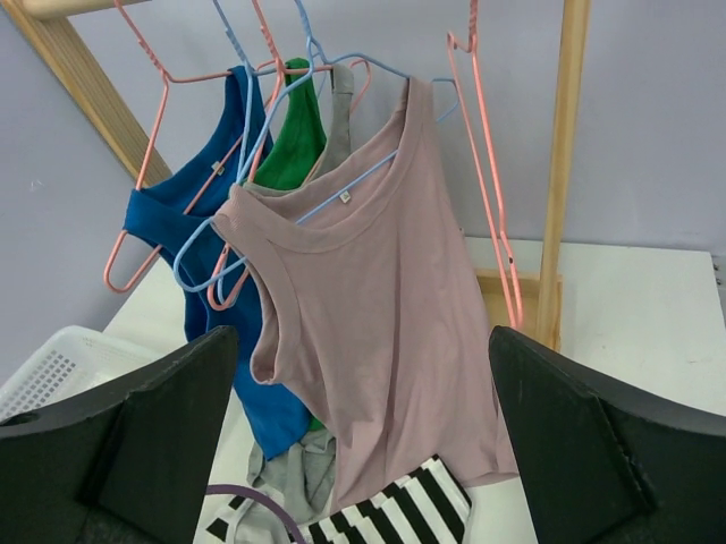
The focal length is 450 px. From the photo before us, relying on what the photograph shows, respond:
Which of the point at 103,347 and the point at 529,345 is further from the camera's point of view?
the point at 103,347

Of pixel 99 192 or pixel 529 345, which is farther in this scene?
pixel 99 192

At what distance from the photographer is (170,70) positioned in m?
0.77

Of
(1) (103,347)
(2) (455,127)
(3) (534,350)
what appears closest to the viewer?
(3) (534,350)

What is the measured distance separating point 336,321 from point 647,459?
0.42m

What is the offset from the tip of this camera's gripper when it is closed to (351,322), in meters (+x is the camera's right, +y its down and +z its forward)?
(-0.017, 0.032, 0.354)

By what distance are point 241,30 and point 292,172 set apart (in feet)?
1.14

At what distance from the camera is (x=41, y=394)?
77.9 cm

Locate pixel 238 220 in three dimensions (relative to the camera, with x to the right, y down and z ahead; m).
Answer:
(-0.102, -0.045, 0.352)

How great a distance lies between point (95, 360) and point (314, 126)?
633 mm

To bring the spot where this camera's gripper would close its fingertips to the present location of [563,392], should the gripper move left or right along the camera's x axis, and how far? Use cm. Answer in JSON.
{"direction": "right", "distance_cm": 4.3}

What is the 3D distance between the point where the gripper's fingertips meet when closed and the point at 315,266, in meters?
0.29

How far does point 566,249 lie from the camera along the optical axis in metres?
0.79

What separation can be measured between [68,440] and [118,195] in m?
1.06

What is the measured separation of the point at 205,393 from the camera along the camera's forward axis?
4.73 inches

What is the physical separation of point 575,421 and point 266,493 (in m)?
0.64

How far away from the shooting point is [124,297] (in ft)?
3.32

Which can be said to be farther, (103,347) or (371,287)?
(103,347)

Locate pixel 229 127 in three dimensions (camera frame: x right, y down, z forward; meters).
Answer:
(-0.173, -0.188, 0.556)

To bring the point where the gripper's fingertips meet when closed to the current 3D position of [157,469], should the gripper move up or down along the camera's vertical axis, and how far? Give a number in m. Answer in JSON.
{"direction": "down", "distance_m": 0.021}

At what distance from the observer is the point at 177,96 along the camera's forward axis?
812 millimetres

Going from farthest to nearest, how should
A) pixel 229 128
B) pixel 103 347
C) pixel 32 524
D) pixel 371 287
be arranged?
1. pixel 103 347
2. pixel 229 128
3. pixel 371 287
4. pixel 32 524

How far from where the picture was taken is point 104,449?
0.07m

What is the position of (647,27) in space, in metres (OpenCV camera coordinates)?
(0.330, -0.294, 0.518)

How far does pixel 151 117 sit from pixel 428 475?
822 mm

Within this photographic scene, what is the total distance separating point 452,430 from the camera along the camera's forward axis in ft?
1.94

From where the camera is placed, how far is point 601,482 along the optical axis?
79 millimetres
